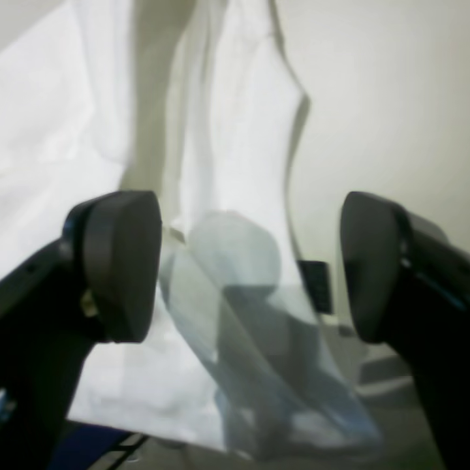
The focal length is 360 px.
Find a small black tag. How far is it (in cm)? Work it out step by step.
Pixel: (313, 268)
Edges: (312, 261), (317, 312)
Apparent size = √((317 - 312)² + (312 - 261)²) = 51 px
Physical size ≈ 1.9 cm
Distance = focal length · physical size / apparent size = 360 · 1.9 / 51 = 13.4 cm
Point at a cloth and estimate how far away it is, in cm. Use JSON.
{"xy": [34, 145], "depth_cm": 17.1}
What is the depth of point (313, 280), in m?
0.130
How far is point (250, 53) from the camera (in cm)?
13.5
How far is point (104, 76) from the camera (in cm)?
13.2
